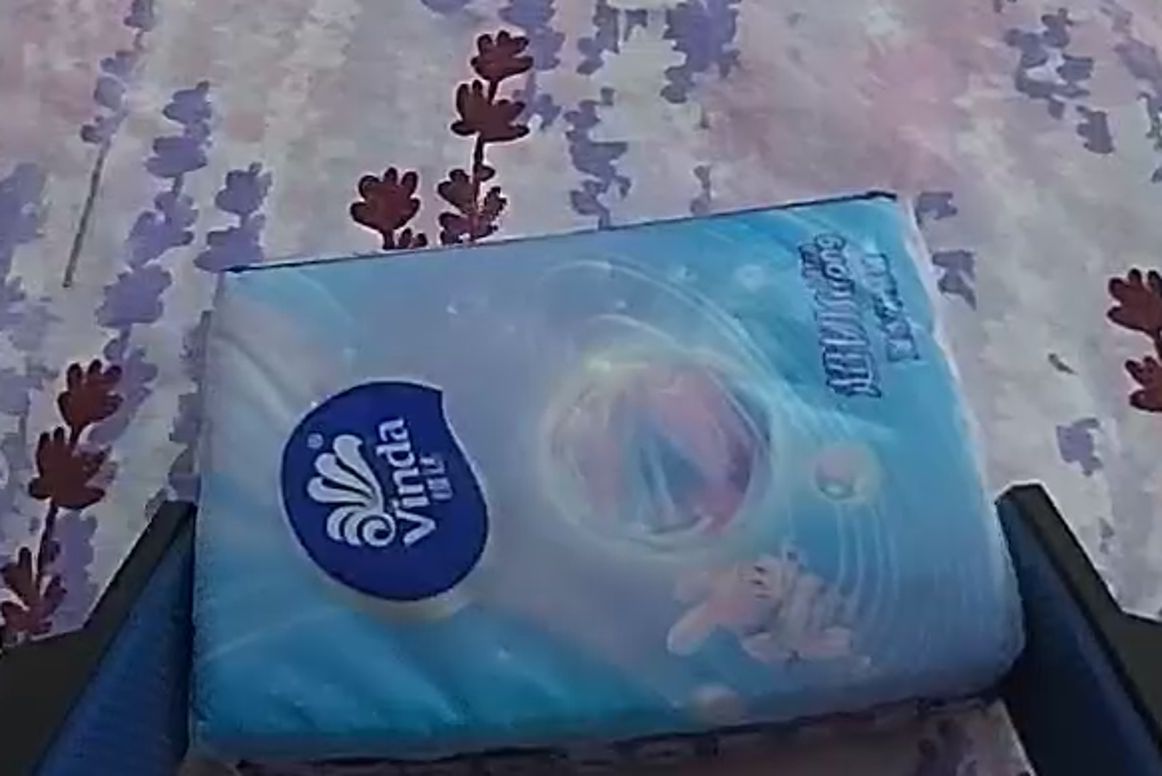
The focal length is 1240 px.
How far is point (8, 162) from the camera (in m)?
0.16
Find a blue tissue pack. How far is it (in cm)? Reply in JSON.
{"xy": [640, 479], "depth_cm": 10.4}
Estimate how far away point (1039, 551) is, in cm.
10.0
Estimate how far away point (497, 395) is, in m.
0.11
